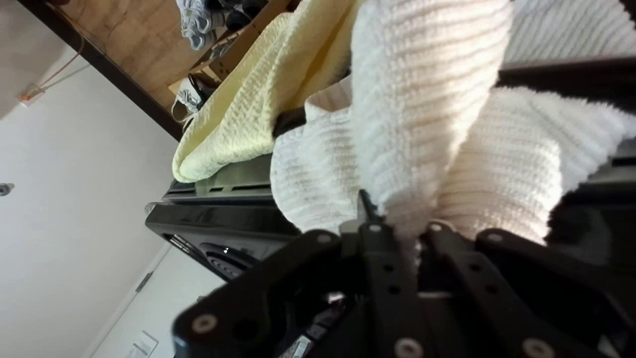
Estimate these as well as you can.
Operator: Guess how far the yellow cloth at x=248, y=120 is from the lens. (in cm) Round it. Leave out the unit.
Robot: 38
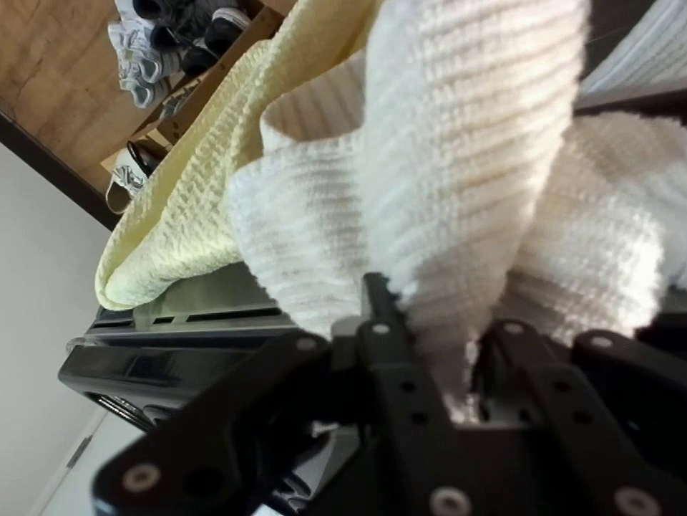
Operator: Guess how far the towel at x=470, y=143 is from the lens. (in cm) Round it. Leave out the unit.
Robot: 13
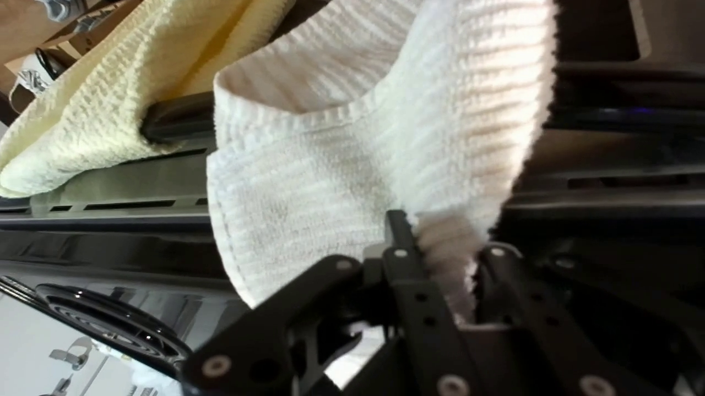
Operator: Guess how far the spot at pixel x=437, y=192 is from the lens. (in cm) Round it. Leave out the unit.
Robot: 14
